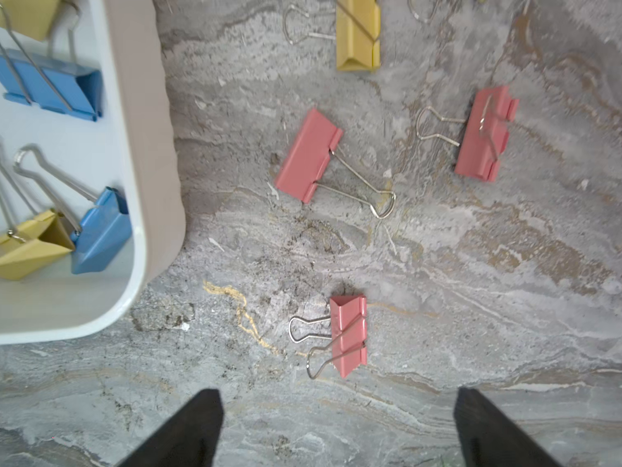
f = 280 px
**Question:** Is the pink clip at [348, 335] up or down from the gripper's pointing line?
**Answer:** down

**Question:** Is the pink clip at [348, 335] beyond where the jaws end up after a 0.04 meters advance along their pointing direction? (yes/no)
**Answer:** yes

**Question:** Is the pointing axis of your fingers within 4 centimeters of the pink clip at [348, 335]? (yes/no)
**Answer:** no

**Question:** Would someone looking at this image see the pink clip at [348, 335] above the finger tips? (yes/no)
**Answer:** yes

